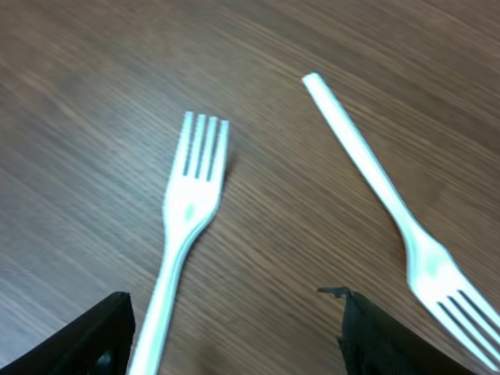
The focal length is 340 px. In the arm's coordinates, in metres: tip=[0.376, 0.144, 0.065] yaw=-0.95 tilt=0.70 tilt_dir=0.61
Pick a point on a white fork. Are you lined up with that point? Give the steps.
White fork: at (442, 288)
Going straight down, the gripper lands at: (236, 292)
Gap right in the image ≈ 0.106 m
Gap up in the image ≈ 0.003 m
Image right, in the arm's axes = (cos(yaw), sin(yaw)) = (cos(-0.95), sin(-0.95)) = (0.582, -0.813)
Image up, in the arm's axes = (-sin(yaw), cos(yaw)) = (0.813, 0.582)
Move = gap right × image right + gap up × image up = 0.106 × (0.582, -0.813) + 0.003 × (0.813, 0.582) = (0.064, -0.084) m
New position = tip + move = (0.376, 0.144) + (0.064, -0.084) = (0.440, 0.060) m
Length of the move = √(0.064² + (-0.084)²) = 0.106 m
Lined up (within 0.02 m)? 0.106 ≥ 0.02, so no
